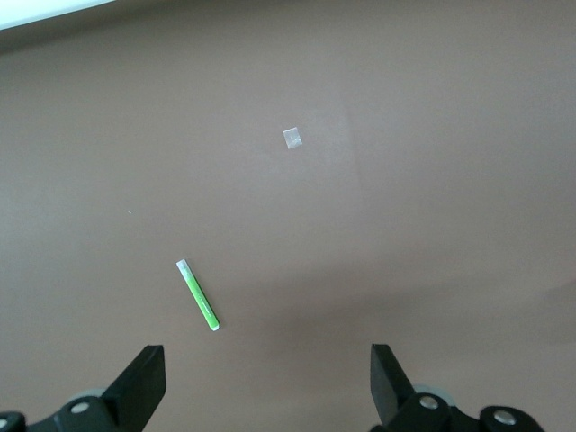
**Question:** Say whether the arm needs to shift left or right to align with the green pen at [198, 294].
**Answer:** Left, I think.

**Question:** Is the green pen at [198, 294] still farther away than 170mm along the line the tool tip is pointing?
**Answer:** Yep.

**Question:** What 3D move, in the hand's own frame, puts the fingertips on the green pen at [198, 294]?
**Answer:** The gripper should go 145mm left, 100mm down and 412mm forward.

